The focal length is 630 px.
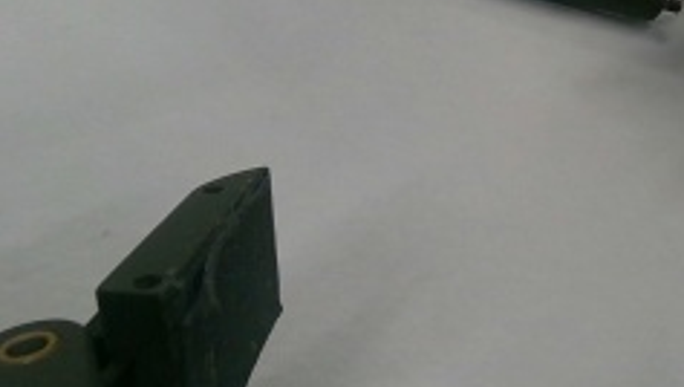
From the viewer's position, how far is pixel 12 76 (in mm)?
172

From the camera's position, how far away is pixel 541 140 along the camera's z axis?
212 millimetres

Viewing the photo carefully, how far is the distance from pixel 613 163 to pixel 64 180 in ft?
0.567

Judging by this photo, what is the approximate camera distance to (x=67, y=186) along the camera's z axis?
159 mm

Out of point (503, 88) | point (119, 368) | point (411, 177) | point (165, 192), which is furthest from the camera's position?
point (503, 88)

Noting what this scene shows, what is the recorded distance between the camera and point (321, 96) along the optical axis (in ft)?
0.644

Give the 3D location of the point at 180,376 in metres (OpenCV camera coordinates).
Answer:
(-0.018, 0.020, 0.072)

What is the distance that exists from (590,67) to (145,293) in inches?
8.67

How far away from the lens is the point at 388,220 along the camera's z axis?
17.7 centimetres

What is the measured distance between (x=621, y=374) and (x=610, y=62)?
137 millimetres

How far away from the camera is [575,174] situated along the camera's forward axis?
20.8 cm

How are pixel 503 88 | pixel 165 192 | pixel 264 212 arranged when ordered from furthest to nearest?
pixel 503 88
pixel 165 192
pixel 264 212

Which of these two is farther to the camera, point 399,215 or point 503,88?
point 503,88

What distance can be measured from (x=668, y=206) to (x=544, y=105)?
5.8 cm

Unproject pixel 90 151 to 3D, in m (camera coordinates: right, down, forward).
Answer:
(-0.062, -0.010, 0.166)

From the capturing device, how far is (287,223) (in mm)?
169

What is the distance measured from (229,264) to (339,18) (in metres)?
0.150

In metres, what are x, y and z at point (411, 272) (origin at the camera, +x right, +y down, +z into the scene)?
(0.019, 0.022, 0.170)

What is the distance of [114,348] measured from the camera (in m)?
0.072

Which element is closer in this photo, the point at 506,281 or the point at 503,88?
the point at 506,281

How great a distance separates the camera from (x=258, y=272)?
97 mm

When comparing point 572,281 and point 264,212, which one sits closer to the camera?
point 264,212

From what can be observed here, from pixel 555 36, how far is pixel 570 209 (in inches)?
3.38
